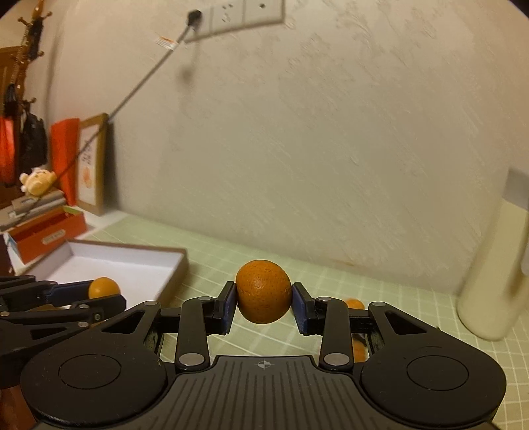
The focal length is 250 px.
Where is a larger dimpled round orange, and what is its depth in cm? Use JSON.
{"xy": [263, 284], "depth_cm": 13.0}
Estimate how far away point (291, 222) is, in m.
0.51
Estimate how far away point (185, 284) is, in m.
0.42
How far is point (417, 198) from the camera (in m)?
0.38
